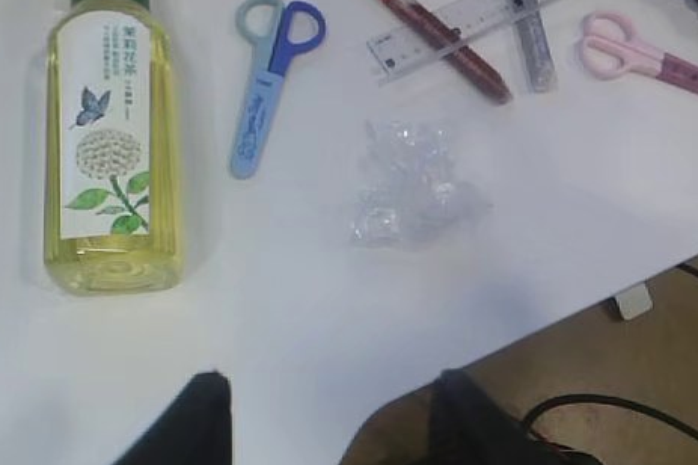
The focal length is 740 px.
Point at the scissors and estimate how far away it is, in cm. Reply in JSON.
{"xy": [276, 52], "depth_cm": 43.9}
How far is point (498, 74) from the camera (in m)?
0.452
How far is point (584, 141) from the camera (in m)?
0.458
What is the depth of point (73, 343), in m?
0.369
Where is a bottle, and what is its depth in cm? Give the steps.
Location: (112, 206)
Edge pixels: (48, 104), (175, 104)
Apparent size = 175 - 48 = 127 px
Actual size ≈ 5.9 cm
Distance from the camera = focal length · actual size / apparent size = 740 · 5.9 / 127 = 34.4 cm
